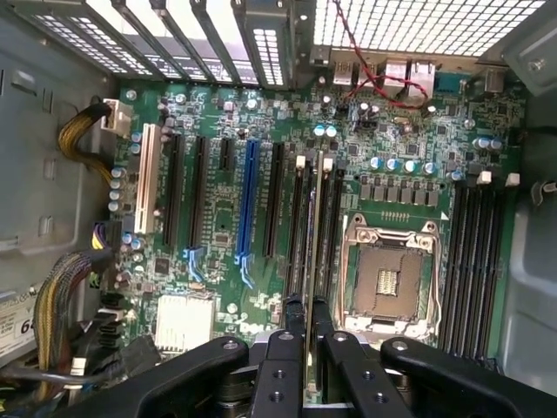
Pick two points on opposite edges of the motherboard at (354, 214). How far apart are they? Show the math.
Physical size ≈ 31.9 cm
Edges: (112, 214), (511, 215)
Size in pixels = sqrt((511 - 112)^2 + (215 - 214)^2) = 399 px
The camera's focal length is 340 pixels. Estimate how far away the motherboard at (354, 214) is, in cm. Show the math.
Distance = focal length * physical size / size in pixels = 340 * 31.9 / 399 = 27.2 cm
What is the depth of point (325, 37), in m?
0.223
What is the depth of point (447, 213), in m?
0.266
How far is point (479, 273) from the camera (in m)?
0.262
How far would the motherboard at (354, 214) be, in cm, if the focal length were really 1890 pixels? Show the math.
Distance = focal length * physical size / size in pixels = 1890 * 31.9 / 399 = 151.1 cm
